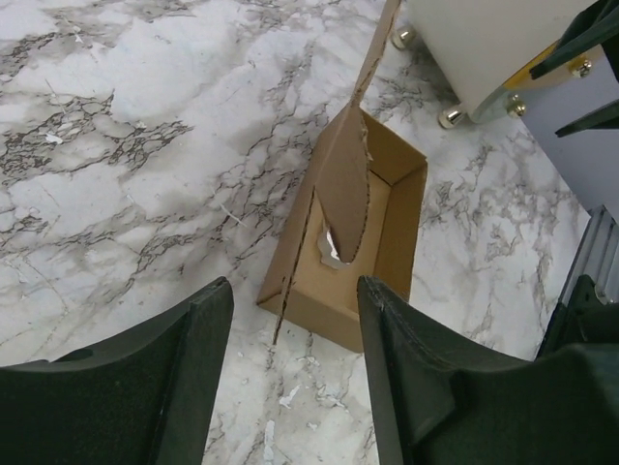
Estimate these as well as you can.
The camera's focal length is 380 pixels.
**Question:** Tell me the distance from the camera to pixel [237, 187]. Tell me briefly.
**Answer:** Maybe 0.293 m.

**Question:** Let me know the depth of pixel [464, 268]. Tell me briefly.
**Answer:** Pixel [464, 268] sits about 0.406 m away.

**Question:** Report the depth value at pixel [580, 238]. Tell me briefly.
**Answer:** It's 0.592 m away.

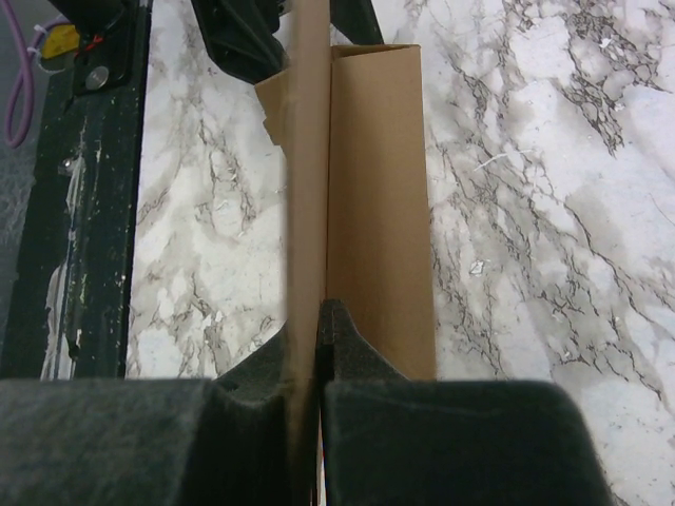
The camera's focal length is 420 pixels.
**Question:** Tell me the distance from the camera to pixel [374, 147]. Tell me briefly.
**Answer:** Maybe 0.189 m.

**Question:** Let me know the depth of pixel [600, 423]. Tell me briefly.
**Answer:** Pixel [600, 423] sits about 0.227 m away.

**Question:** Report the depth value at pixel [605, 396]. Tell me briefly.
**Answer:** It's 0.230 m away.

